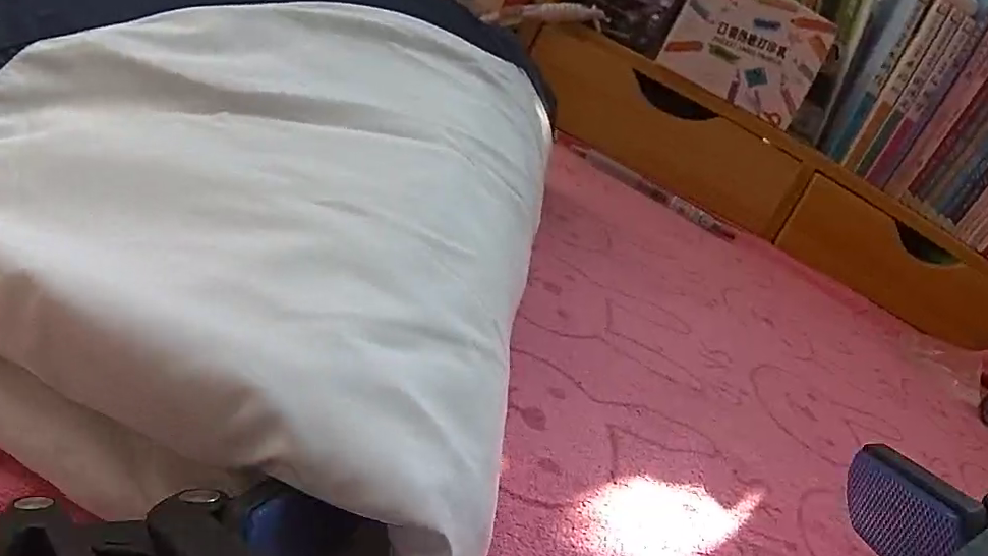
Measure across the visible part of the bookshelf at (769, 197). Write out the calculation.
Actual span ~ 8.2 cm
Edges: (752, 233), (797, 141)
Span in the image = sqrt((797 - 752)**2 + (233 - 141)**2) = 102 px
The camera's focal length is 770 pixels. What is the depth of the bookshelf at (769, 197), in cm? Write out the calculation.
Depth = focal length * actual span / span in the image = 770 * 8.2 / 102 = 61.9 cm
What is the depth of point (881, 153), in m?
0.607
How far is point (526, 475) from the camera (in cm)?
20.4
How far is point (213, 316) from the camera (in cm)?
11.4
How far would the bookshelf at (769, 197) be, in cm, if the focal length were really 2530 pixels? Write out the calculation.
Depth = focal length * actual span / span in the image = 2530 * 8.2 / 102 = 203.4 cm
